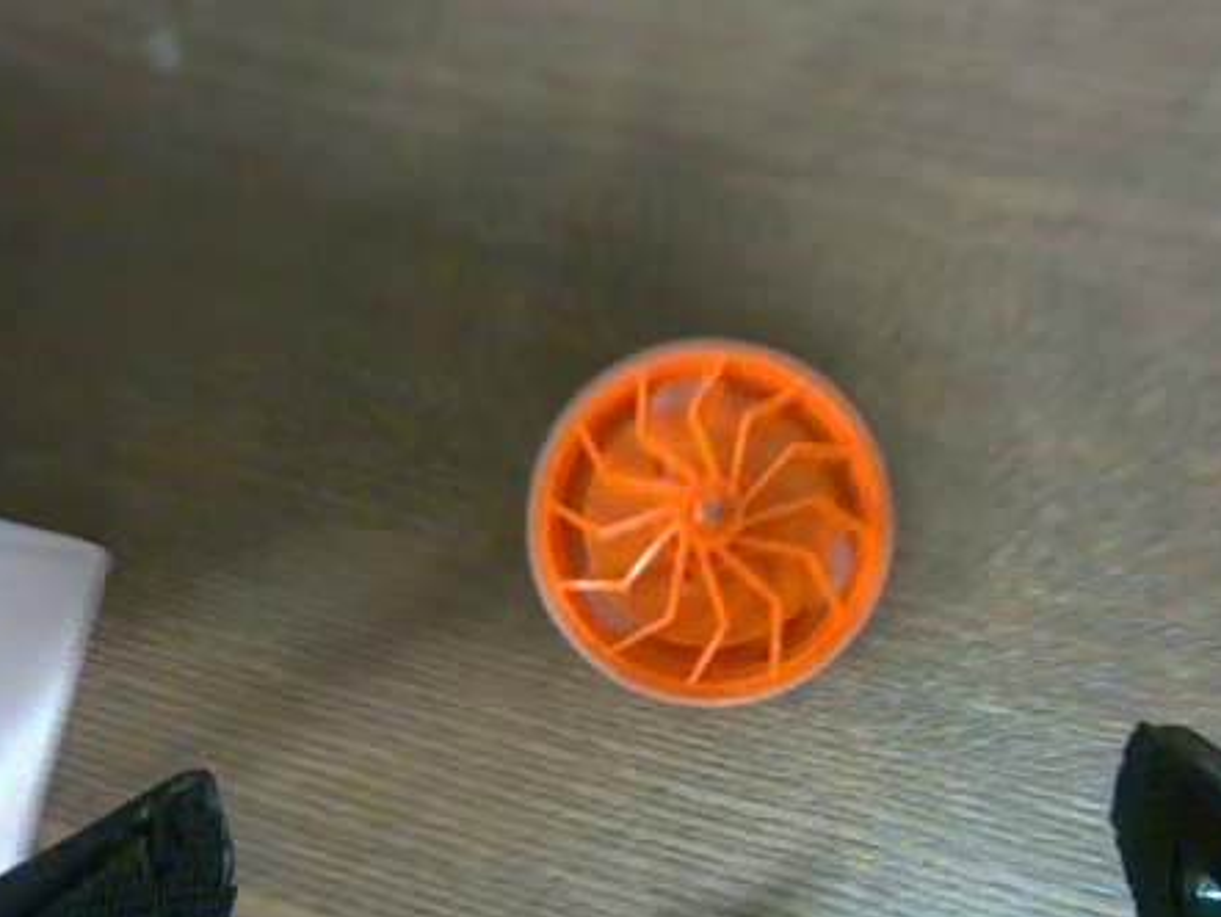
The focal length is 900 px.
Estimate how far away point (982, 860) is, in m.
0.142
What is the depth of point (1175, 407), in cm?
14.7
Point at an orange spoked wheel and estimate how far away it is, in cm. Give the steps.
Position in the image: (711, 506)
Edge pixels: (529, 523), (890, 523)
Size in pixels = 890 − 529 = 361 px
True size ≈ 5.1 cm
Distance from the camera = focal length × true size / size in pixels = 900 × 5.1 / 361 = 12.7 cm
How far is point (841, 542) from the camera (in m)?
0.127
